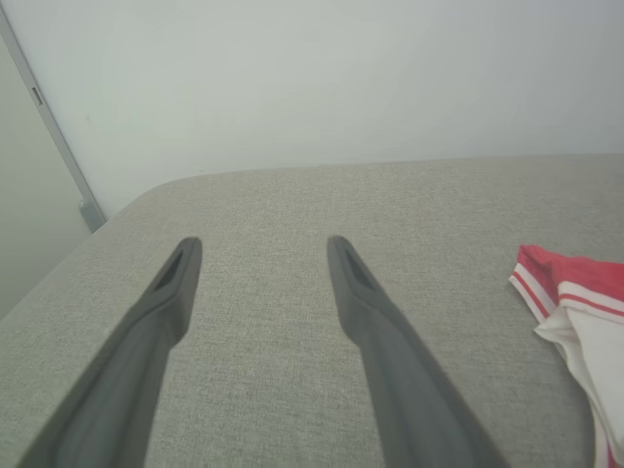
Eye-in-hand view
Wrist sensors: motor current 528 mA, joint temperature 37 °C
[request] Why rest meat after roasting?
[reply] Resting helps the meat keep more of its juices when it is cut.
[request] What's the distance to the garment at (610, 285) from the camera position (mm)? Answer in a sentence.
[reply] The camera is separated from the garment at (610, 285) by 192 millimetres.
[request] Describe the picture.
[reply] Two grey gripper fingers reach over a plain grey surface with a red and white cloth item at the right and a pale wall behind.
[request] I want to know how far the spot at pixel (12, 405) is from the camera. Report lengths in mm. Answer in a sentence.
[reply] The z-distance from the camera to the spot at pixel (12, 405) is 201 millimetres.
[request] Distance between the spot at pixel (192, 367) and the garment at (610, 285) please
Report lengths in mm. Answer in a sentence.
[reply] Going straight from the spot at pixel (192, 367) to the garment at (610, 285) covers 259 millimetres.
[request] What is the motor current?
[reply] The motor current is 528 mA.
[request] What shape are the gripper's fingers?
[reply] They are long and narrow, with rounded tips.
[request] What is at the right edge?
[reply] A red and white piece of fabric
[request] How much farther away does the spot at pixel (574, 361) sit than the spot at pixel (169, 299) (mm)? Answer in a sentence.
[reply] The spot at pixel (574, 361) is more remote from the camera than the spot at pixel (169, 299) by 111 millimetres.
